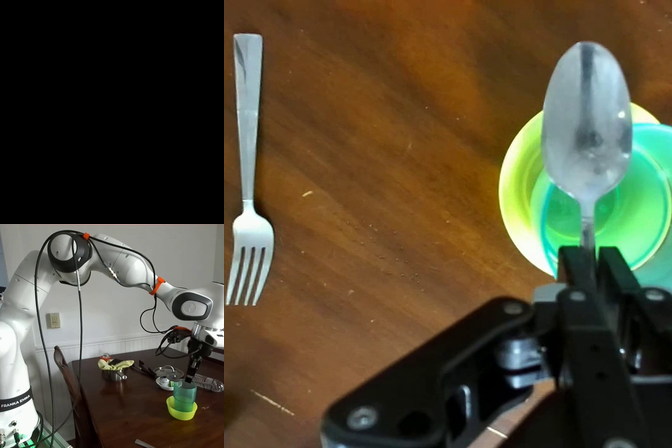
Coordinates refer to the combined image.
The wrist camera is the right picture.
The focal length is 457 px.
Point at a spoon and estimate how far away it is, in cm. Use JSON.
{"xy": [588, 118], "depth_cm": 17.1}
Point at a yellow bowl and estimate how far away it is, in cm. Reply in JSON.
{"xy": [514, 186], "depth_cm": 29.7}
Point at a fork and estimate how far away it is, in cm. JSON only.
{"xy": [249, 169], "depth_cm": 31.7}
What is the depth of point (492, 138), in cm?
33.1
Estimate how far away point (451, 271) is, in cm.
34.1
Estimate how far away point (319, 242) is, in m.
0.333
